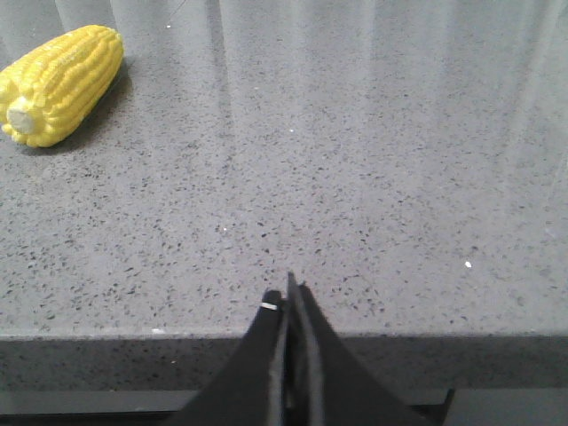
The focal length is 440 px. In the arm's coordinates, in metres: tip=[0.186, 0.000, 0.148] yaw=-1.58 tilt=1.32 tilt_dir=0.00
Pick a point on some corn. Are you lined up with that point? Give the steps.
Corn: at (50, 89)
Where the gripper would land, going straight down: (300, 411)
Offset right in the picture: about -0.141 m
Offset up in the picture: about 0.178 m
Picture right, in the arm's axes = (cos(yaw), sin(yaw)) = (cos(-1.58), sin(-1.58)) = (-0.009, -1.000)
Picture up, in the arm's axes = (-sin(yaw), cos(yaw)) = (1.000, -0.009)
Move = offset right * picture right + offset up * picture up = -0.141 * (-0.009, -1.000) + 0.178 * (1.000, -0.009) = (0.179, 0.139) m
Target = tip + move = (0.186, 0.000) + (0.179, 0.139) = (0.365, 0.139) m
Length of the move = sqrt(0.179^2 + 0.139^2) = 0.227 m
Lined up (within 0.02 m)? 0.227 >= 0.02, so no
